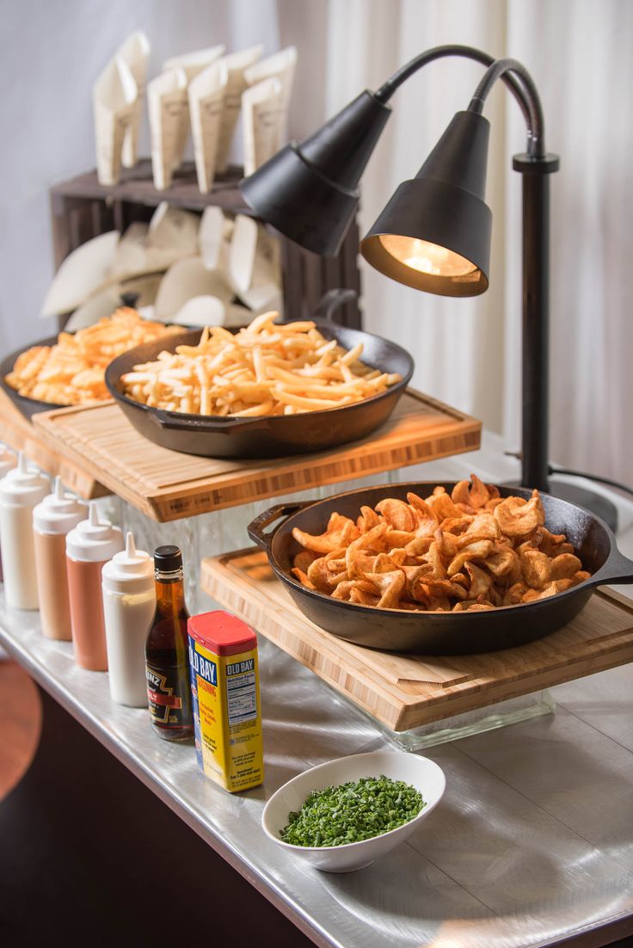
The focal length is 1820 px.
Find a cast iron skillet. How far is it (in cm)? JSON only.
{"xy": [264, 427], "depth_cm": 210.8}
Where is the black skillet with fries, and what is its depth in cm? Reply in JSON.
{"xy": [261, 387], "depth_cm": 214.8}
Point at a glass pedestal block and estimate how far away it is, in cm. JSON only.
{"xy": [470, 722], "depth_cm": 197.0}
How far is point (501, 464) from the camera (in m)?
2.706
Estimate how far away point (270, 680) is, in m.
2.101
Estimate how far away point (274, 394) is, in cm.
214.3
